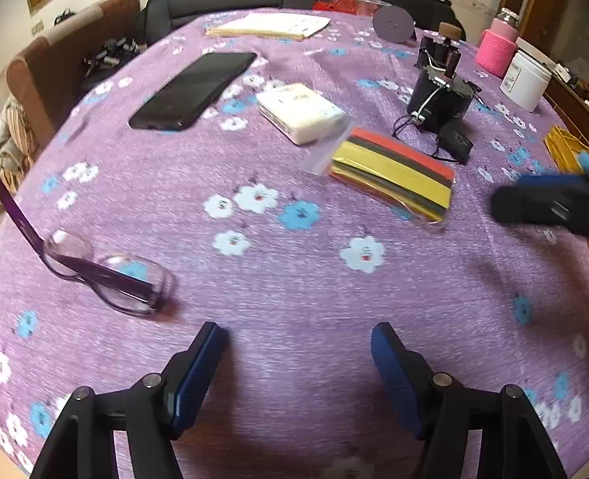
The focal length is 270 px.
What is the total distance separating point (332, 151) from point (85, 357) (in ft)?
0.701

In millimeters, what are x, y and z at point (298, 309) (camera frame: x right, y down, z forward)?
(2, 34, 128)

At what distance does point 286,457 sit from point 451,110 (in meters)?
0.284

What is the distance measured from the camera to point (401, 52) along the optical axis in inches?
13.88

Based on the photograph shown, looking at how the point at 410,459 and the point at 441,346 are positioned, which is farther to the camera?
the point at 441,346

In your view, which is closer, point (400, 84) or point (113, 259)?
point (113, 259)

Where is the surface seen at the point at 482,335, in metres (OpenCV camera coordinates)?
(0.112, 0.055, 0.121)

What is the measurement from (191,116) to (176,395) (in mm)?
217

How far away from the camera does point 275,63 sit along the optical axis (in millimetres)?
266

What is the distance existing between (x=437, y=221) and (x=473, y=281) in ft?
0.151

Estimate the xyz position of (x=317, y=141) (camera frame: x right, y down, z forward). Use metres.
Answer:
(0.018, -0.077, 0.196)

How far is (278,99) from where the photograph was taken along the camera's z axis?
196 mm

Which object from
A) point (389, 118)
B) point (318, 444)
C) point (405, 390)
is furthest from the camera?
point (389, 118)

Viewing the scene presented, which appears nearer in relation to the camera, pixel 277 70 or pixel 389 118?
pixel 389 118

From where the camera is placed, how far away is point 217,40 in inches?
13.34

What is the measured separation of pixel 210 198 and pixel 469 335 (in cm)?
17.9

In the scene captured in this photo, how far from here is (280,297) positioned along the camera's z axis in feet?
0.430

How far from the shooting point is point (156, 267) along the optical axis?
0.443ft

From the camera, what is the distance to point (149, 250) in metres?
0.140

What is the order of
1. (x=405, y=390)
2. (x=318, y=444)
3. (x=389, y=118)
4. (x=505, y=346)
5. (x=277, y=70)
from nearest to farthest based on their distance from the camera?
(x=405, y=390)
(x=318, y=444)
(x=505, y=346)
(x=389, y=118)
(x=277, y=70)

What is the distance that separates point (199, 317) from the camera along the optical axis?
0.123m

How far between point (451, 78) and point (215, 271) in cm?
25.5

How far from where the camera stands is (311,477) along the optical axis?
82 millimetres
